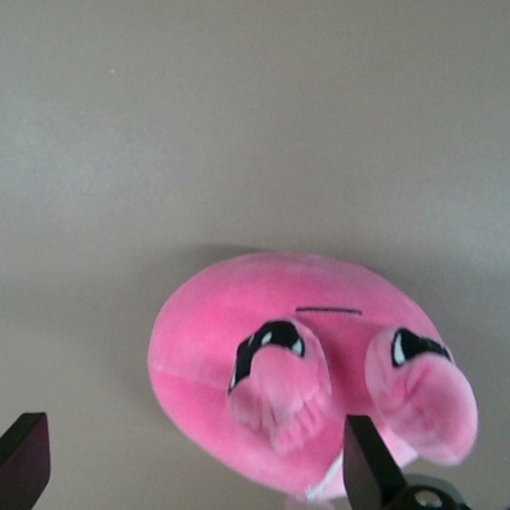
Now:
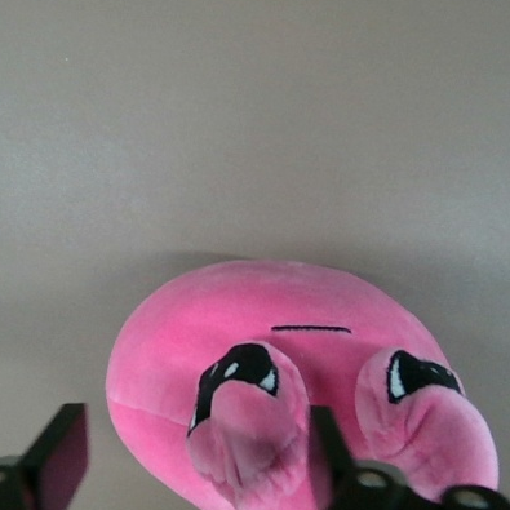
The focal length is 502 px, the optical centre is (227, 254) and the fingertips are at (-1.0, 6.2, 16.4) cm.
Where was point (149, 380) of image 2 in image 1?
[190, 351]
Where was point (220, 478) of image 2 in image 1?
[256, 424]
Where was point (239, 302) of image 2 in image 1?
[268, 287]
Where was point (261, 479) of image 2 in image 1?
[292, 421]
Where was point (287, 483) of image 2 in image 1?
[311, 426]
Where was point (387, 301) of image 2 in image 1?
[393, 290]
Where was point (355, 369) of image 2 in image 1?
[365, 343]
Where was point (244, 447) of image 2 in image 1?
[279, 396]
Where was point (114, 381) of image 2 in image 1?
[157, 353]
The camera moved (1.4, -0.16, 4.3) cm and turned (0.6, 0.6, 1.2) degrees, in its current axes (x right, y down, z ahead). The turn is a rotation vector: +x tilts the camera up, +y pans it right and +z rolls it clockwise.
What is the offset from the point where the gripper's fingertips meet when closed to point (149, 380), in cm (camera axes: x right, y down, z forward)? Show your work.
Match in image 1: (190, 351)
Lens distortion: small
Corrected for the turn = (190, 351) rotated by (-0.6, -0.6, -1.2) degrees = (187, 357)
Parallax in x = 187 - 149 = 38 px
Pixels from centre = 187 - 227 = -40 px
Depth = (focal length * move right - pixels from centre * move ahead) / parallax = (502 * 1.4 - (-40) * 4.3) / 38 = (702.8 - (-172)) / 38 = 874.8 / 38 = 23.0 cm
Right of the camera = (x - centre x) * depth / focal length = (149 - 227) * 23.0 / 502 = -3.6 cm
Down from the camera = (y - centre y) * depth / focal length = (380 - 254) * 23.0 / 502 = 5.8 cm
Offset = (right, down, depth) - fingertips = (-3.6, 5.8, 23.0) - (-1.0, 6.2, 16.4) = (-2.6, -0.4, 6.6) cm
Between the fingers? no
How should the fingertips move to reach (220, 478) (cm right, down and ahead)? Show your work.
Match in image 1: (256, 424)
Lens distortion: small
Corrected for the turn = (256, 424) rotated by (-0.6, -0.6, -1.2) degrees = (254, 429)
Parallax in y = 429 - 478 = -49 px
Pixels from centre = 429 - 254 = 175 px
Depth = (focal length * move down - pixels from centre * move ahead) / parallax = (502 * (-0.16) - 175 * 4.3) / (-49) = (-80.32 - 752.5) / (-49) = -832.82 / (-49) = 17.0 cm
Right of the camera = (x - centre x) * depth / focal length = (220 - 227) * 17.0 / 502 = -0.2 cm
Down from the camera = (y - centre y) * depth / focal length = (478 - 254) * 17.0 / 502 = 7.6 cm
Offset = (right, down, depth) - fingertips = (-0.2, 7.6, 17.0) - (-1.0, 6.2, 16.4) = (0.8, 1.4, 0.6) cm
Between the fingers? maybe
